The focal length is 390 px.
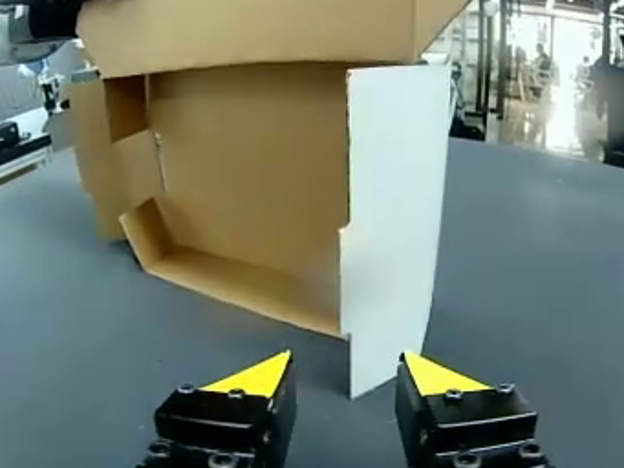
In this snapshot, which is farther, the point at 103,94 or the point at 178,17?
the point at 103,94

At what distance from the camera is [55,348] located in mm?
185

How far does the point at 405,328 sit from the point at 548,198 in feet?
0.91

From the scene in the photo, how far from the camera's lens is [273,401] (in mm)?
86

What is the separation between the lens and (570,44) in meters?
3.25

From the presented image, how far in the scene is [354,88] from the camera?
3.82 inches

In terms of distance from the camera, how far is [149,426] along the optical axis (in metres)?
0.14

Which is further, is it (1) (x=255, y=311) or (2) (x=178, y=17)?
(1) (x=255, y=311)

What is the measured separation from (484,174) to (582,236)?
0.16 metres

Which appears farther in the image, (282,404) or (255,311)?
(255,311)

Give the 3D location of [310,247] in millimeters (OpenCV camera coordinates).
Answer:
(-1, 8, 220)

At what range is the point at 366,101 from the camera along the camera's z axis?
0.332ft

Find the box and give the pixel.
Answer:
(291, 2)

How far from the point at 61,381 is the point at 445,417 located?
18.9 cm

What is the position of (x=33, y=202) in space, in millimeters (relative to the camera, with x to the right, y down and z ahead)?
(-378, -39, 420)

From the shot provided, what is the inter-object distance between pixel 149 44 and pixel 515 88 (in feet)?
15.30

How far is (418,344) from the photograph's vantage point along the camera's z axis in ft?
0.55

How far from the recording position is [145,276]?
0.837ft
